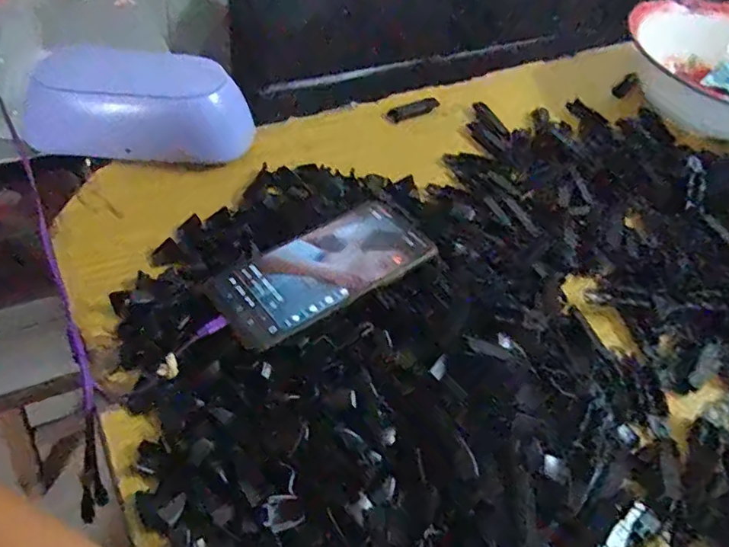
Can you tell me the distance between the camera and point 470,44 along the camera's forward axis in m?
1.144

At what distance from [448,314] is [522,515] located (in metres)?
0.134

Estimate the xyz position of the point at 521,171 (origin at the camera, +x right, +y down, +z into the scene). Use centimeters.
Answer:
(15.7, -10.3, 56.7)

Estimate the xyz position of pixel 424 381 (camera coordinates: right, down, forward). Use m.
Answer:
(0.038, 0.070, 0.360)

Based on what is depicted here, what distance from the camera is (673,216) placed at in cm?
53.9

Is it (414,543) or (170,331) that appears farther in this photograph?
(170,331)

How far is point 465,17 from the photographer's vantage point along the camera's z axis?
109.6 centimetres

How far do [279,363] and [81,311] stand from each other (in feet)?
0.525

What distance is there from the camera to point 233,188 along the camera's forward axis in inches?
19.26

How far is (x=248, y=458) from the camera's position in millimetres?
323

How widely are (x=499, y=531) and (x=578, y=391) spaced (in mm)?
115

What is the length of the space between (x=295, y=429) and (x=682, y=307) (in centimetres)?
34.0

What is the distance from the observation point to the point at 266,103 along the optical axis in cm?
100.4

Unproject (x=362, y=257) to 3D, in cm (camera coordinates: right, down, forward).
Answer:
(-0.2, -1.2, 41.5)

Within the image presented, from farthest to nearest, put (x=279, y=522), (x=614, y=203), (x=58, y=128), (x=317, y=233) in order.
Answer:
(x=614, y=203) → (x=58, y=128) → (x=317, y=233) → (x=279, y=522)

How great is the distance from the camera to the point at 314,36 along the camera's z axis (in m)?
0.974

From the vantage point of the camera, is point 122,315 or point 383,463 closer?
point 383,463

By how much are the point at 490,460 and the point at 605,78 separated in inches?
22.47

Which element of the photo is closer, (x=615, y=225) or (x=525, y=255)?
(x=525, y=255)

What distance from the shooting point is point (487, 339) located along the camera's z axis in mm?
384

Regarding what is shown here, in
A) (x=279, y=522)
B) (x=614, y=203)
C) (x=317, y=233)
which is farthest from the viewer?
(x=614, y=203)

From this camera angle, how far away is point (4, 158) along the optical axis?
487mm

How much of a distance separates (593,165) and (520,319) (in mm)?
250
